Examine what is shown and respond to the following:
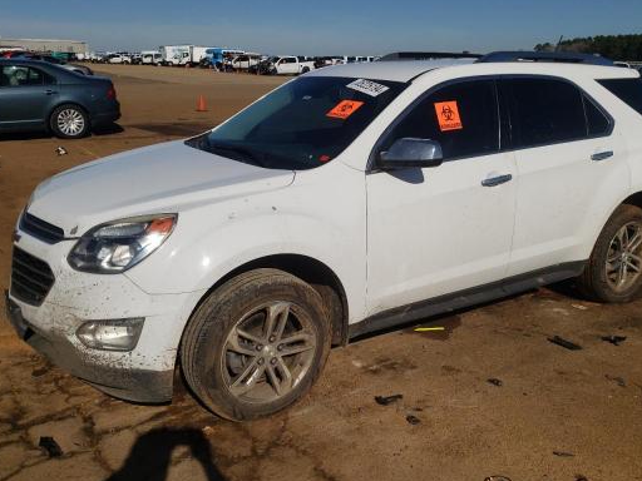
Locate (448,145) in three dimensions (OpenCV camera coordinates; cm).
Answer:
(76, -57, 374)

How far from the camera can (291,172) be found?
3.28 meters

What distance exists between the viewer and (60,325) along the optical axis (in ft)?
9.58

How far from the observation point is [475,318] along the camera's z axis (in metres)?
4.63

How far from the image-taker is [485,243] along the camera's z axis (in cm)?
389

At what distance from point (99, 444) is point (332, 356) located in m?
1.53

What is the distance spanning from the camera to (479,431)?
3181 mm

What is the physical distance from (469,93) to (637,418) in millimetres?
2096

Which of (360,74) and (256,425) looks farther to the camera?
(360,74)

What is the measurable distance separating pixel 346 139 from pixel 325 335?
42.6 inches

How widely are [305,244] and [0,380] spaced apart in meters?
1.97

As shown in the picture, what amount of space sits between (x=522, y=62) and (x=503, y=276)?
1.47 m

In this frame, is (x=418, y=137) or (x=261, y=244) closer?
(x=261, y=244)

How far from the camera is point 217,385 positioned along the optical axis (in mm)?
3063

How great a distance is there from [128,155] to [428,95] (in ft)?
6.48

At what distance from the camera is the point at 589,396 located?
3538mm

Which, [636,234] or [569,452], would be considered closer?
[569,452]

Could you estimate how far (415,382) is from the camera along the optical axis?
12.0 ft

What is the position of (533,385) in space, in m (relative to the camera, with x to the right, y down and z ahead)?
(1.25, 0.85, 3.66)

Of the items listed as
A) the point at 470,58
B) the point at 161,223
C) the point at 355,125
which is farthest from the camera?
the point at 470,58

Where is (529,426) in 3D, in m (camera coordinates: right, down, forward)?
(1.08, 0.97, 3.23)

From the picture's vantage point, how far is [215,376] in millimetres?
3042

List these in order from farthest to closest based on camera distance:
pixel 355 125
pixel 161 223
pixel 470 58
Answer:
pixel 470 58 > pixel 355 125 > pixel 161 223
